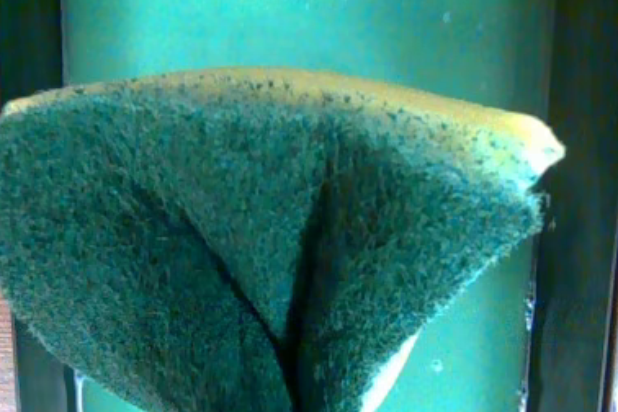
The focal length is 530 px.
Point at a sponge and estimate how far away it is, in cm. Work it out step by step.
Location: (239, 218)
Endpoints: (97, 379), (340, 75)
Size in the image = √((340 - 97)² + (379 - 75)²) = 389 px
Physical size ≈ 5.3 cm
Depth = focal length × physical size / size in the image = 530 × 5.3 / 389 = 7.2 cm
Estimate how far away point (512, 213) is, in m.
0.062
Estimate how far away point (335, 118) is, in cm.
6.4
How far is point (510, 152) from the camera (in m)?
0.064
